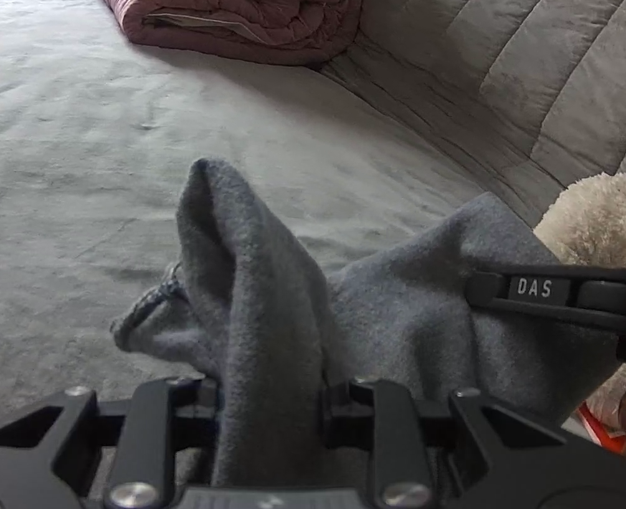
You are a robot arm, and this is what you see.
Judging by eye, the spot at pixel (187, 126) is 491 mm from the camera.
The real-world distance between the spot at pixel (393, 9) and the spot at pixel (139, 361) is approximately 921 mm.
From the lens, the spot at pixel (516, 384) is about 174 mm away.
From where the picture was taken, the spot at pixel (556, 45) is about 617 mm away.
Relative to the camera, the spot at pixel (429, 201) sits at a depth of 558 mm.
The spot at pixel (167, 485) sits 62 mm from the camera.
From the spot at pixel (516, 384) to the spot at pixel (187, 126) it is 434 mm.
